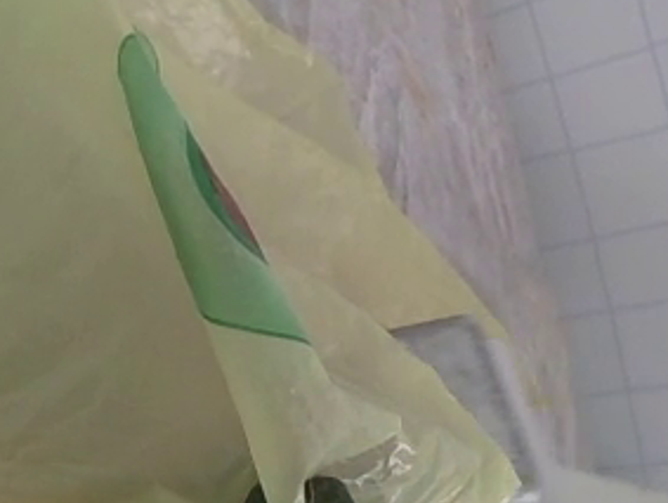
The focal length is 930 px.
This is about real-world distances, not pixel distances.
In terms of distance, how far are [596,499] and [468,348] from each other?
3.2 cm

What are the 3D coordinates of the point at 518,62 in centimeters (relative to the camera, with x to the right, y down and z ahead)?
(16.1, -16.6, 81.6)

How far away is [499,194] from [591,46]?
0.18 metres

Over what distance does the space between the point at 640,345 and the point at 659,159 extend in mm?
157

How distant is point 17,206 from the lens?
194mm

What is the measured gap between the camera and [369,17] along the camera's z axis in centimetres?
57.7

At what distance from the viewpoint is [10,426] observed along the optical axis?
18.7 centimetres

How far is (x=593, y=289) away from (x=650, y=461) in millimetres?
152

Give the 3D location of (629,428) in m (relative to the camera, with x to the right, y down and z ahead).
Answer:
(0.250, 0.150, 0.807)

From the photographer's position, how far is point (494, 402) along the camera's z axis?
154 millimetres

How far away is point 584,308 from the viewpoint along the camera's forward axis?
0.81m

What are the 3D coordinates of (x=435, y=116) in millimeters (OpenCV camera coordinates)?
(69, -92, 633)

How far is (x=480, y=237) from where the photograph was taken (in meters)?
0.66

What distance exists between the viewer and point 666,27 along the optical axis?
2.494 ft

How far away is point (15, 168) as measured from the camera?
194 mm

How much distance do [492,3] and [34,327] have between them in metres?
0.70

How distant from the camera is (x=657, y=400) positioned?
0.79 metres

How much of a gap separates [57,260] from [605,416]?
700mm
